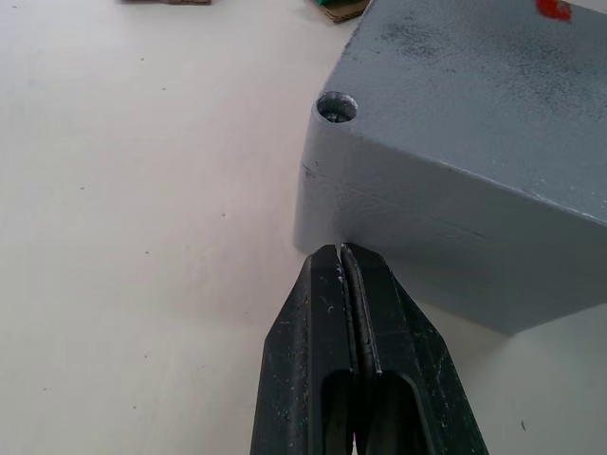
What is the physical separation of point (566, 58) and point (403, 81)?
4.6 centimetres

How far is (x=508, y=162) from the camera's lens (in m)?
0.067

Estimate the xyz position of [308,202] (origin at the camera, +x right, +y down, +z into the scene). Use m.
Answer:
(0.001, -0.006, 0.087)

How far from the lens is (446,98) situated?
76mm

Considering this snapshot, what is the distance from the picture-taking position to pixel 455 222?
0.249 ft

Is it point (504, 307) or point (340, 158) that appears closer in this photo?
point (340, 158)

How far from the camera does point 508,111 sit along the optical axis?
2.99 inches

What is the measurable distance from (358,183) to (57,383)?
9.0 centimetres

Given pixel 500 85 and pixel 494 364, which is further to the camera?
pixel 494 364

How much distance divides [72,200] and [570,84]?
141 mm

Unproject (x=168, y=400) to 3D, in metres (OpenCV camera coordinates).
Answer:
(-0.034, 0.043, 0.093)

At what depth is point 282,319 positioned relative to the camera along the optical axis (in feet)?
0.223

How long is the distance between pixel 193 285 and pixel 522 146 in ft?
0.289

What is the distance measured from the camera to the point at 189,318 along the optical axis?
10.3 cm

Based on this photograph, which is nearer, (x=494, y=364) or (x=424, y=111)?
(x=424, y=111)

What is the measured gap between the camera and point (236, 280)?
0.359ft

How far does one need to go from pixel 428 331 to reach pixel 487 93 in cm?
5.1

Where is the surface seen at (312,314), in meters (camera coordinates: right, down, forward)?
(0.001, 0.015, 0.065)

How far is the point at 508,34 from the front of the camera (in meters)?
0.092

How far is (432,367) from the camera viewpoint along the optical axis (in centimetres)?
6.0
